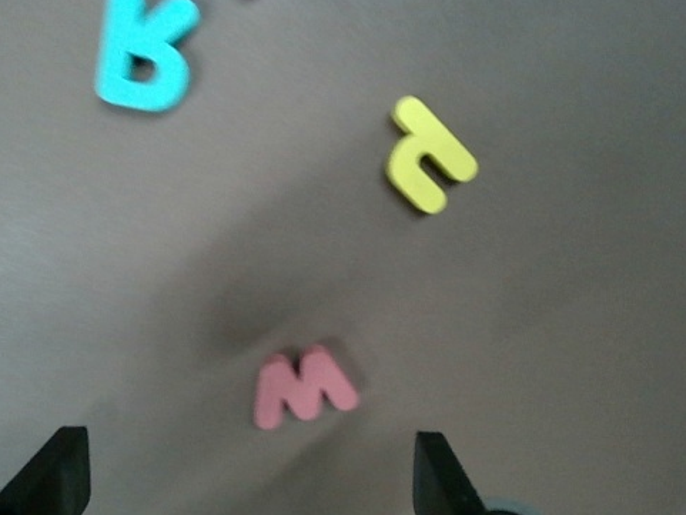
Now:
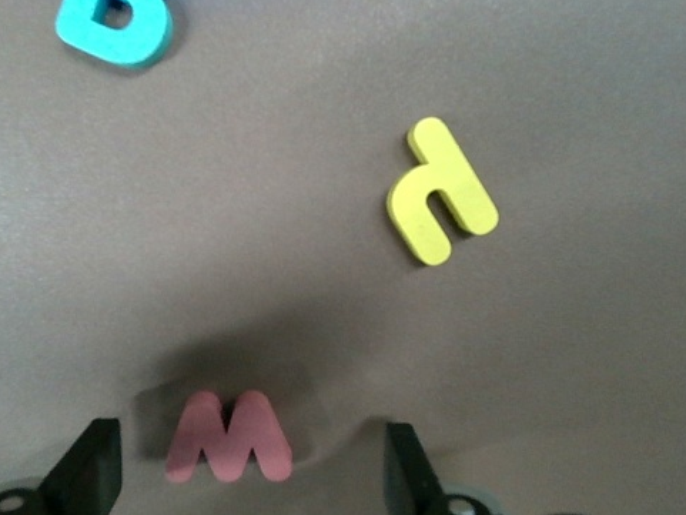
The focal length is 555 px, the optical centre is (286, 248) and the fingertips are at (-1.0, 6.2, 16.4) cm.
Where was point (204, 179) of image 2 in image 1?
[235, 184]
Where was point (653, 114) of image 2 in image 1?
[582, 54]
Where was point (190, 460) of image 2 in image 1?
[274, 409]
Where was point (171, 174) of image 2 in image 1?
[208, 186]
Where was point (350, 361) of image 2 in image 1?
[383, 303]
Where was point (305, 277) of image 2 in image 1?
[333, 243]
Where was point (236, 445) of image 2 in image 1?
[309, 389]
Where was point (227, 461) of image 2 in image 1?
[304, 403]
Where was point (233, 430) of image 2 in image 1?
[303, 378]
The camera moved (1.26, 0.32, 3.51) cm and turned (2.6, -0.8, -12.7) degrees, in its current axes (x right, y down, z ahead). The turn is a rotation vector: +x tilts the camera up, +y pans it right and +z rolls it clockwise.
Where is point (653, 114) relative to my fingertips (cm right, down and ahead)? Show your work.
Match in image 1: (582, 54)
Lens distortion: small
Corrected for the turn = (582, 54) rotated by (-2.6, 0.8, 12.7) degrees = (621, 150)
Shift in y = 150 - 114 = 36 px
Pixels from centre = 150 - 248 = -98 px
Depth = (focal length * move down - pixels from centre * move ahead) / shift = (555 * 0.32 - (-98) * 3.51) / 36 = (177.6 - (-343.98)) / 36 = 521.58 / 36 = 14.5 cm
Right of the camera = (x - centre x) * depth / focal length = (653 - 286) * 14.5 / 555 = 9.6 cm
Down from the camera = (y - centre y) * depth / focal length = (114 - 248) * 14.5 / 555 = -3.5 cm
Offset = (right, down, depth) - fingertips = (9.6, -3.5, 14.5) - (-1.0, 6.2, 16.4) = (10.6, -9.7, -1.9) cm
Would closing now pinch that exact spot? no
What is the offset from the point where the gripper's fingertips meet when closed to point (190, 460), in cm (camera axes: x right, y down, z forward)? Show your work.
Match in image 1: (274, 409)
Lens distortion: small
Corrected for the turn = (274, 409) rotated by (-2.6, 0.8, 12.7) degrees = (243, 431)
Shift in x = 243 - 190 = 53 px
Pixels from centre = 243 - 286 = -43 px
Depth = (focal length * move right - pixels from centre * move ahead) / shift = (555 * 1.26 - (-43) * 3.51) / 53 = (699.3 - (-150.93)) / 53 = 850.23 / 53 = 16.0 cm
Right of the camera = (x - centre x) * depth / focal length = (190 - 286) * 16.0 / 555 = -2.8 cm
Down from the camera = (y - centre y) * depth / focal length = (460 - 248) * 16.0 / 555 = 6.1 cm
Offset = (right, down, depth) - fingertips = (-2.8, 6.1, 16.0) - (-1.0, 6.2, 16.4) = (-1.8, -0.1, -0.4) cm
Would closing now pinch that exact spot? yes
